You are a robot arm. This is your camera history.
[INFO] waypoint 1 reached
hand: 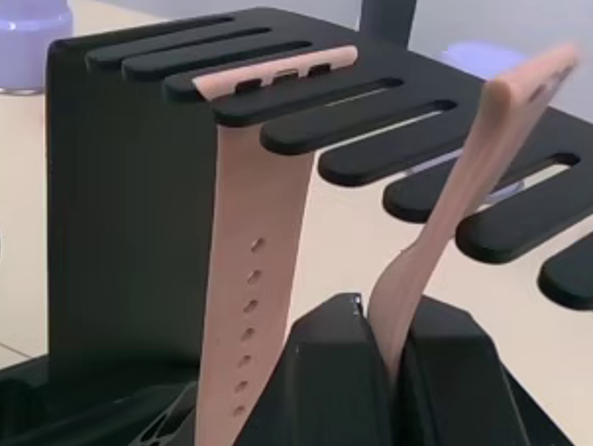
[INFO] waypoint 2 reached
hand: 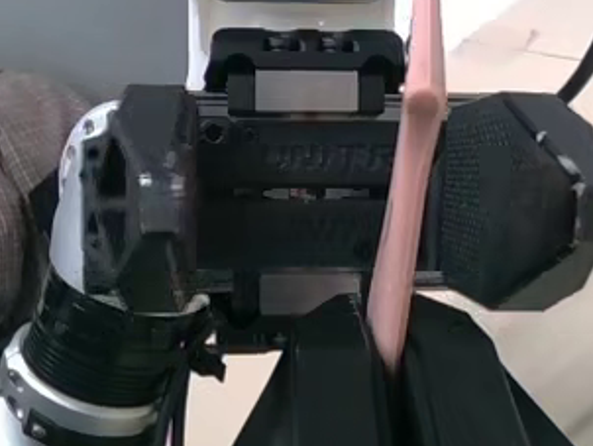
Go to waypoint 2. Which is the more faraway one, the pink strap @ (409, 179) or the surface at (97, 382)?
The surface at (97, 382).
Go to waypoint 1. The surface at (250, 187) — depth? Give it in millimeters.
About 122 millimeters.
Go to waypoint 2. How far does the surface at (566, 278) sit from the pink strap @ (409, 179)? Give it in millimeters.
About 29 millimeters.
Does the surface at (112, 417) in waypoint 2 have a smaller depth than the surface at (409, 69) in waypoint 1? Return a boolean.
False
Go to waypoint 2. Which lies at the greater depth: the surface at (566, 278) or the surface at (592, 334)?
The surface at (592, 334).
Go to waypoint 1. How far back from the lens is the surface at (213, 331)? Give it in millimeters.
About 139 millimeters.
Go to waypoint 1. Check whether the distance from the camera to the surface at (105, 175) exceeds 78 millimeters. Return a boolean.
True
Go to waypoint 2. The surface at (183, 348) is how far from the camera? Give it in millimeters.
About 280 millimeters.
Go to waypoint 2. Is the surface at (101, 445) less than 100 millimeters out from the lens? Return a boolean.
False
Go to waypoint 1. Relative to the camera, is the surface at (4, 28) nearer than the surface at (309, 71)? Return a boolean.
False
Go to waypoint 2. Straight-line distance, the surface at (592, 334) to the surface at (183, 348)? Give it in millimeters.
About 174 millimeters.
